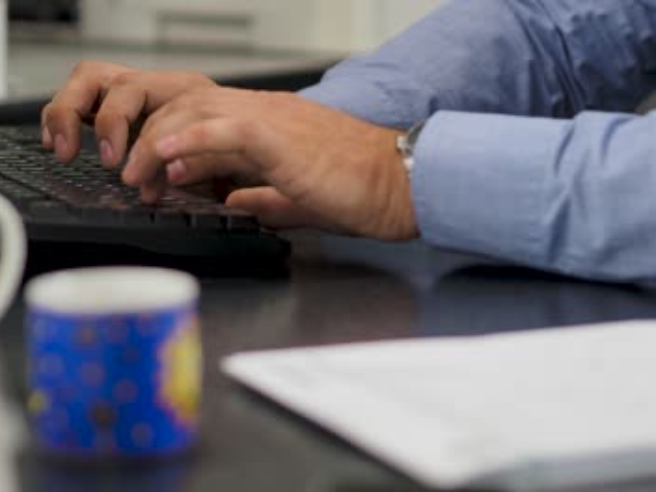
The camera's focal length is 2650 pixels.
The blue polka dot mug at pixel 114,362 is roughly 0.09 m across.
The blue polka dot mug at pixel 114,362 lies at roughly 1.33 m from the camera.
